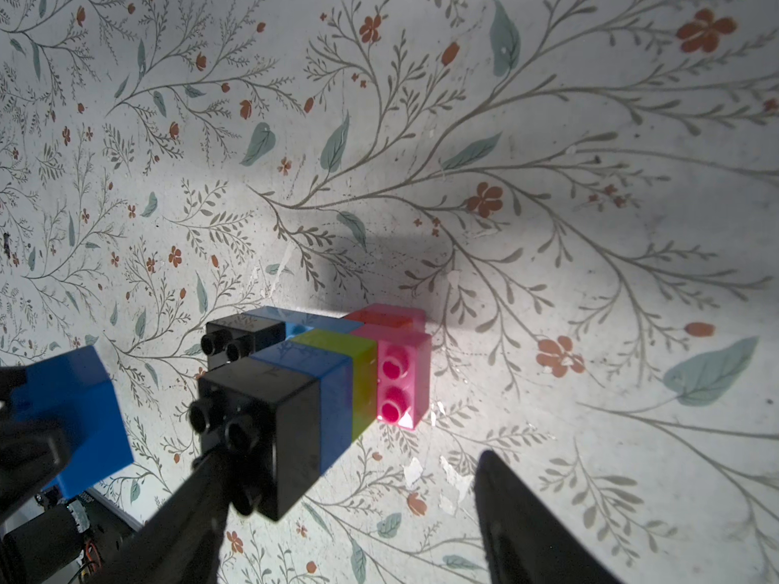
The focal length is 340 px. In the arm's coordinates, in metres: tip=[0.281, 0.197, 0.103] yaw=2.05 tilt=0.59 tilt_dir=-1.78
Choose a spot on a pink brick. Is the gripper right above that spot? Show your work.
Pink brick: pixel (401, 345)
Spot straight below the gripper: (407, 408)
Offset right in the picture ≈ -0.003 m
Offset up in the picture ≈ 0.023 m
Picture right, in the arm's axes = (cos(yaw), sin(yaw)) = (cos(2.05), sin(2.05)) = (-0.461, 0.887)
Picture up, in the arm's axes = (-sin(yaw), cos(yaw)) = (-0.887, -0.461)
Move = offset right × picture right + offset up × picture up = -0.003 × (-0.461, 0.887) + 0.023 × (-0.887, -0.461) = (-0.019, -0.013) m
New position = tip + move = (0.281, 0.197) + (-0.019, -0.013) = (0.262, 0.184) m
Distance to move = √((-0.019)² + (-0.013)²) = 0.023 m
Lined up (within 0.02 m)? 0.023 ≥ 0.02, so no
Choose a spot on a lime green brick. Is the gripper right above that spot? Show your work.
Lime green brick: pixel (354, 347)
Spot straight below the gripper: (407, 408)
Offset right in the picture ≈ -0.016 m
Offset up in the picture ≈ 0.024 m
Picture right, in the arm's axes = (cos(yaw), sin(yaw)) = (cos(2.05), sin(2.05)) = (-0.461, 0.887)
Picture up, in the arm's axes = (-sin(yaw), cos(yaw)) = (-0.887, -0.461)
Move = offset right × picture right + offset up × picture up = -0.016 × (-0.461, 0.887) + 0.024 × (-0.887, -0.461) = (-0.014, -0.025) m
New position = tip + move = (0.281, 0.197) + (-0.014, -0.025) = (0.267, 0.172) m
Distance to move = √((-0.014)² + (-0.025)²) = 0.029 m
Lined up (within 0.02 m)? 0.029 ≥ 0.02, so no
